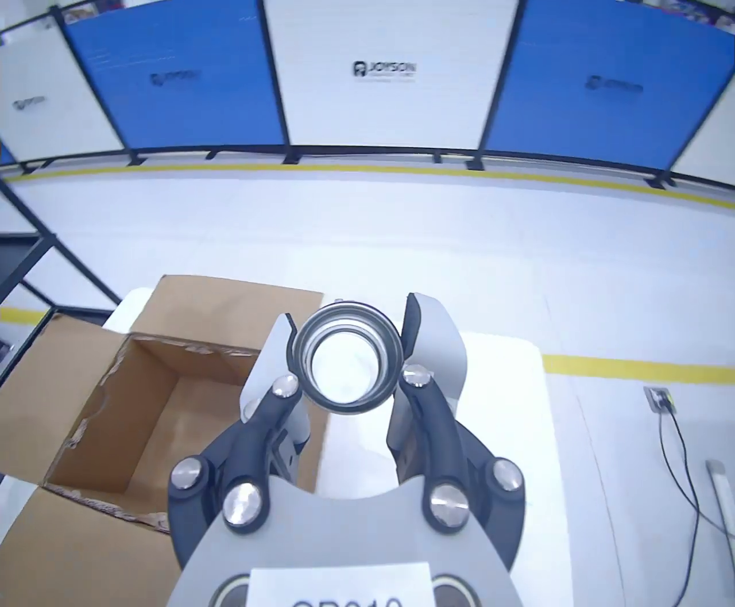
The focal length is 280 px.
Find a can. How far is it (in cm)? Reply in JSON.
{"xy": [347, 368], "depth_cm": 10.2}
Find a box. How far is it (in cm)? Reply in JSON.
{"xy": [144, 397], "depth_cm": 47.0}
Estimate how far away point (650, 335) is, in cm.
127.6
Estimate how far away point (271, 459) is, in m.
0.07
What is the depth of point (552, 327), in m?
1.31
